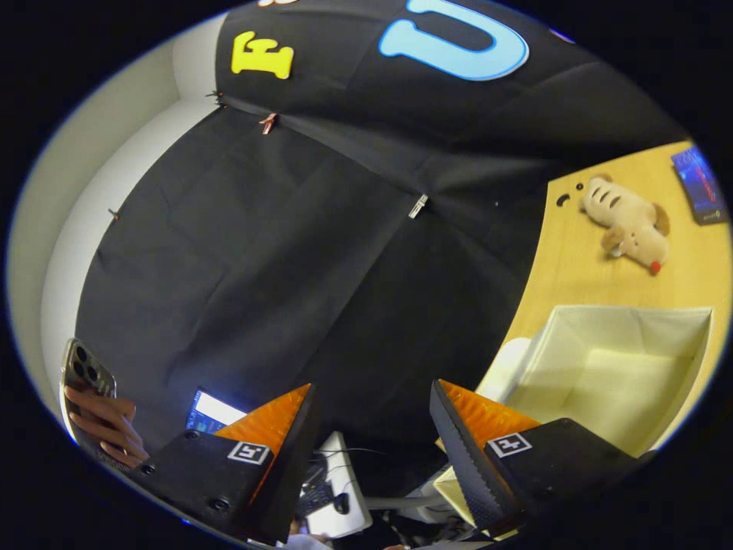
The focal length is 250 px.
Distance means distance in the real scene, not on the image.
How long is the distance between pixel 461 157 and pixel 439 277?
492mm

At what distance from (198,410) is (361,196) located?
0.989 meters

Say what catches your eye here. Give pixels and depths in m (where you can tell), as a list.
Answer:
- light wooden worktop (566, 259): 0.386 m
- plush toy (628, 222)
- white desk (347, 489)
- phone (85, 370)
- lit screen (211, 411): 0.531 m
- storage box (673, 367)

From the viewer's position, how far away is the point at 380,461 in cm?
74.9

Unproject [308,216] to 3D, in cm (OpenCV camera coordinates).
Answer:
(-19.7, -22.7, 81.0)

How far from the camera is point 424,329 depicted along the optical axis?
2.728ft

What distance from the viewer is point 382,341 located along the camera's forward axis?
801 mm

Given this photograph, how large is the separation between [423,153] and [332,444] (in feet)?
4.144

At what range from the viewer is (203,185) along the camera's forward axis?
75.5 centimetres

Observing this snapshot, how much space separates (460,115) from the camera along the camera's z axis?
53.4 centimetres

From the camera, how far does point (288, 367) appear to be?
0.724m

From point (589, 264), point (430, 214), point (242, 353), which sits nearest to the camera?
point (589, 264)

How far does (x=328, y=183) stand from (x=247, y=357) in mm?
739

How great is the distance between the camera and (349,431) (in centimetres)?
74.8

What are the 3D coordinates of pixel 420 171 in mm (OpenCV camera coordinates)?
(190, -432, 822)

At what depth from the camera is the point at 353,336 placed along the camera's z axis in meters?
0.785

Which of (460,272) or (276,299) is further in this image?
(460,272)

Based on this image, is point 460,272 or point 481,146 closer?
point 481,146
